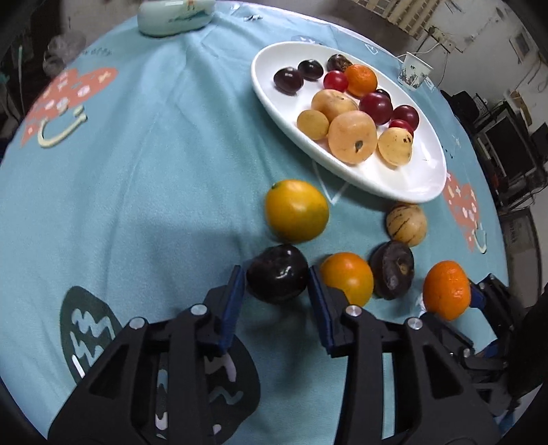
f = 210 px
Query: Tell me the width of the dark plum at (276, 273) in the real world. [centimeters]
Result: Maybe 3.6 cm.
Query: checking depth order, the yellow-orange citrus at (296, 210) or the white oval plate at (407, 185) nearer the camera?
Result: The yellow-orange citrus.
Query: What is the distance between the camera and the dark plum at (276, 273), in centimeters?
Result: 10.7 cm from the camera.
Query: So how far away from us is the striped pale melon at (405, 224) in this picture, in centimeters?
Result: About 14.8 cm from the camera.
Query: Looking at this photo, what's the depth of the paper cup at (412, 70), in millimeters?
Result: The depth is 299 mm.
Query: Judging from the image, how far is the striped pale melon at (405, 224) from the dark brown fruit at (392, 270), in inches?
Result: Approximately 1.7 in.
